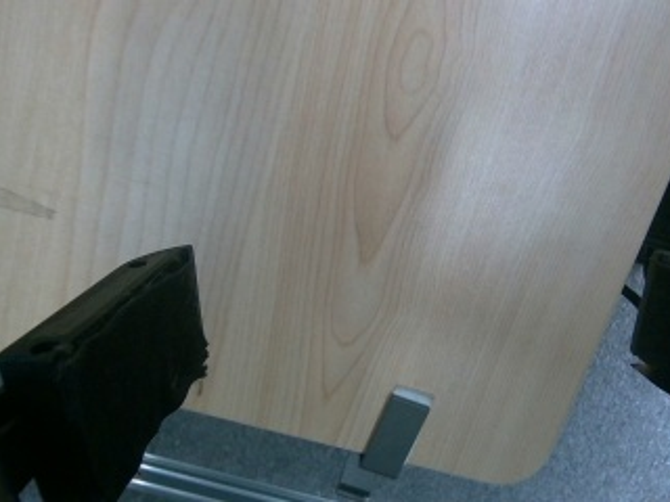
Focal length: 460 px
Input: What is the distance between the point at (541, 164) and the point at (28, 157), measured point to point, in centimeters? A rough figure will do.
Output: 23 centimeters
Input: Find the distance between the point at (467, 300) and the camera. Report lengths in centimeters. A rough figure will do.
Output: 21 centimeters
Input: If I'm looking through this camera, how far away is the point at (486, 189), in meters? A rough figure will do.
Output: 0.20 meters
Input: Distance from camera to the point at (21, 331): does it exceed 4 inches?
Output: Yep
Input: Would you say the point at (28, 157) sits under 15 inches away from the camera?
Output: Yep
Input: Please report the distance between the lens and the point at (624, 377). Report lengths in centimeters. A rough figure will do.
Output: 85 centimeters
